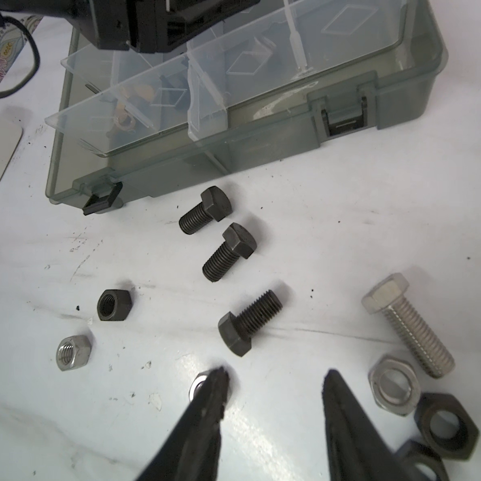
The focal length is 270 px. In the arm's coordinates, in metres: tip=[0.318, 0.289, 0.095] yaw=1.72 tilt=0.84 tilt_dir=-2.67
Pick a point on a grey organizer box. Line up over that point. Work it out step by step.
Grey organizer box: at (373, 92)
Going straight down, the gripper lands at: (313, 357)
Offset right in the picture ≈ 0.051 m
Offset up in the picture ≈ 0.133 m
Picture right, in the arm's axes = (cos(yaw), sin(yaw)) = (cos(1.72), sin(1.72)) = (-0.149, 0.989)
Picture up, in the arm's axes = (-sin(yaw), cos(yaw)) = (-0.989, -0.149)
Move = offset right × picture right + offset up × picture up = 0.051 × (-0.149, 0.989) + 0.133 × (-0.989, -0.149) = (-0.139, 0.031) m
Goal = tip + move = (0.318, 0.289) + (-0.139, 0.031) = (0.179, 0.320) m
Length of the move = √((-0.139)² + 0.031²) = 0.142 m
Lined up before moving (within 0.02 m)? 0.142 ≥ 0.02, so no
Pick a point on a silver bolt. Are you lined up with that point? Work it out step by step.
Silver bolt: at (384, 300)
Going straight down, the gripper lands at: (313, 357)
Offset right in the picture ≈ 0.045 m
Offset up in the picture ≈ 0.029 m
Picture right, in the arm's axes = (cos(yaw), sin(yaw)) = (cos(1.72), sin(1.72)) = (-0.149, 0.989)
Picture up, in the arm's axes = (-sin(yaw), cos(yaw)) = (-0.989, -0.149)
Move = offset right × picture right + offset up × picture up = 0.045 × (-0.149, 0.989) + 0.029 × (-0.989, -0.149) = (-0.035, 0.040) m
Goal = tip + move = (0.318, 0.289) + (-0.035, 0.040) = (0.283, 0.329) m
Length of the move = √((-0.035)² + 0.040²) = 0.053 m
Lined up (within 0.02 m)? 0.053 ≥ 0.02, so no
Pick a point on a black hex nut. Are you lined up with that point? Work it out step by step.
Black hex nut: at (115, 302)
Going straight down, the gripper lands at: (313, 357)
Offset right in the picture ≈ -0.153 m
Offset up in the picture ≈ 0.035 m
Picture right, in the arm's axes = (cos(yaw), sin(yaw)) = (cos(1.72), sin(1.72)) = (-0.149, 0.989)
Picture up, in the arm's axes = (-sin(yaw), cos(yaw)) = (-0.989, -0.149)
Move = offset right × picture right + offset up × picture up = -0.153 × (-0.149, 0.989) + 0.035 × (-0.989, -0.149) = (-0.012, -0.157) m
Goal = tip + move = (0.318, 0.289) + (-0.012, -0.157) = (0.306, 0.132) m
Length of the move = √((-0.012)² + (-0.157)²) = 0.157 m
Lined up (within 0.02 m)? 0.157 ≥ 0.02, so no
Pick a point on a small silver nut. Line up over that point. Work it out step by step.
Small silver nut: at (74, 349)
Going straight down, the gripper lands at: (313, 357)
Offset right in the picture ≈ -0.193 m
Offset up in the picture ≈ 0.002 m
Picture right, in the arm's axes = (cos(yaw), sin(yaw)) = (cos(1.72), sin(1.72)) = (-0.149, 0.989)
Picture up, in the arm's axes = (-sin(yaw), cos(yaw)) = (-0.989, -0.149)
Move = offset right × picture right + offset up × picture up = -0.193 × (-0.149, 0.989) + 0.002 × (-0.989, -0.149) = (0.027, -0.191) m
Goal = tip + move = (0.318, 0.289) + (0.027, -0.191) = (0.345, 0.098) m
Length of the move = √(0.027² + (-0.191)²) = 0.193 m
Lined up before moving (within 0.02 m)? 0.193 ≥ 0.02, so no
